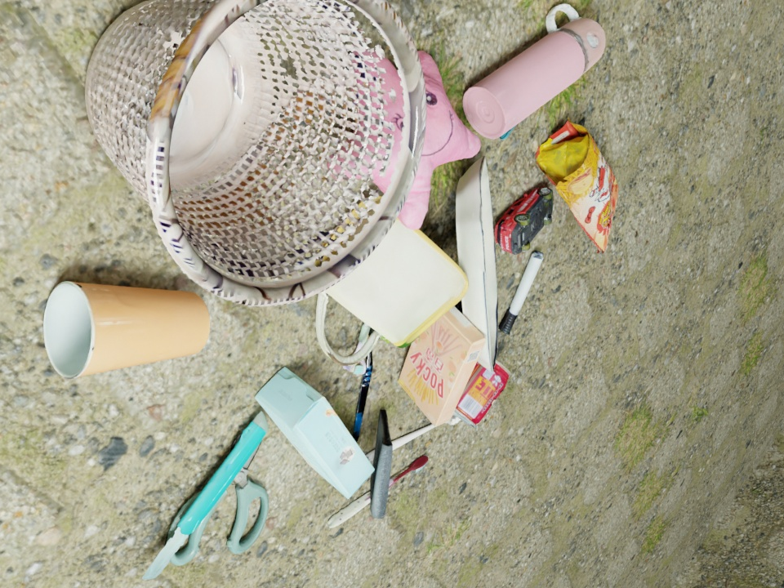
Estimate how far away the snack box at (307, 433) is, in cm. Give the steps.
Edge pixels: (272, 376), (362, 485)
True size parallel to the image plane ~ 16.4 cm
Size in the image = sqrt((362 - 272)**2 + (485 - 376)**2) = 141 px
Focal length ~ 750 px
Depth = focal length * true size / size in the image = 750 * 16.4 / 141 = 87.2 cm
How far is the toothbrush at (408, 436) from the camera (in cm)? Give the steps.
Edge pixels: (366, 456), (459, 417)
True size parallel to the image plane ~ 14.1 cm
Size in the image = sqrt((459 - 366)**2 + (456 - 417)**2) = 101 px
Depth = focal length * true size / size in the image = 750 * 14.1 / 101 = 104.7 cm
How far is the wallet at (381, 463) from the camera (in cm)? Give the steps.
Edge pixels: (386, 412), (378, 518)
True size parallel to the image plane ~ 13.4 cm
Size in the image = sqrt((386 - 378)**2 + (518 - 412)**2) = 106 px
Depth = focal length * true size / size in the image = 750 * 13.4 / 106 = 94.8 cm
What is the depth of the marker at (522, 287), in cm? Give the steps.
Edge pixels: (539, 251), (502, 332)
True size parallel to the image plane ~ 13.1 cm
Size in the image = sqrt((539 - 502)**2 + (332 - 251)**2) = 89 px
Depth = focal length * true size / size in the image = 750 * 13.1 / 89 = 110.4 cm
